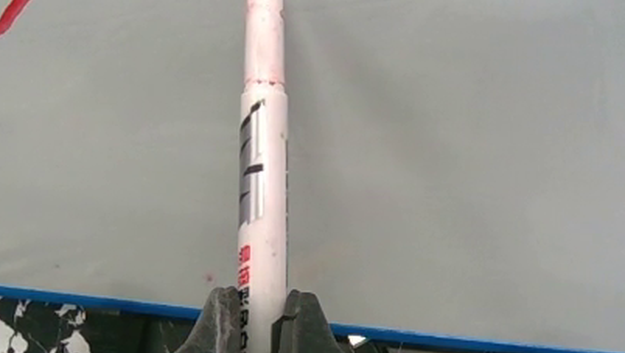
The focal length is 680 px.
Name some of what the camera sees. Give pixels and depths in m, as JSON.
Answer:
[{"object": "white marker", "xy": [261, 159], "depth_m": 0.136}, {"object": "board", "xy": [515, 128], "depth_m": 0.167}]

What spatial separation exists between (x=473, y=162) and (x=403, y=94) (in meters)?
0.028

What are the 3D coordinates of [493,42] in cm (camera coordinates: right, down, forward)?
(4.0, -2.9, 15.2)

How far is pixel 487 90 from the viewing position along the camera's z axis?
0.161 metres

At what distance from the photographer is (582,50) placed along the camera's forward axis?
15.0 centimetres

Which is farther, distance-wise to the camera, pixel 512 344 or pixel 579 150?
pixel 512 344

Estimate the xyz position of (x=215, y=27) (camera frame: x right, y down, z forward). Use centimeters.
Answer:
(-2.3, -3.5, 16.1)

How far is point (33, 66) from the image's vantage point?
0.178 m

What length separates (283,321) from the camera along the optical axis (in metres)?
0.119

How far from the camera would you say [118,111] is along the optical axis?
0.602 feet

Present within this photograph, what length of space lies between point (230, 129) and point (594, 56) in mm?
91

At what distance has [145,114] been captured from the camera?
183 mm

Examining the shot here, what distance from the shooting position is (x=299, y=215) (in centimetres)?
19.8

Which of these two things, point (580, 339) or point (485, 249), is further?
point (580, 339)

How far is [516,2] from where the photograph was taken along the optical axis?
14.4 cm

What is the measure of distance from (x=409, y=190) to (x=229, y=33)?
6.5cm

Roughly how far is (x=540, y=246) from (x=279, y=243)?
0.093 m

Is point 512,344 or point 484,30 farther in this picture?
point 512,344
